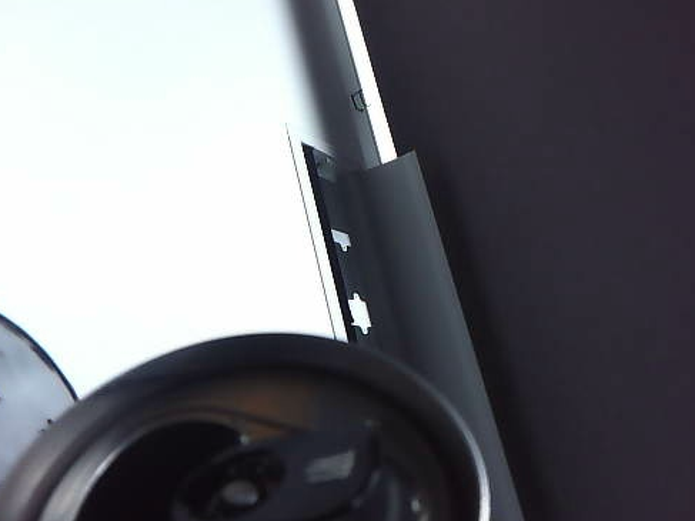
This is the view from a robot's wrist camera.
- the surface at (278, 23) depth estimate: 55.2cm
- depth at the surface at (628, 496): 44.6cm
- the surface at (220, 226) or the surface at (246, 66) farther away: The surface at (246, 66)
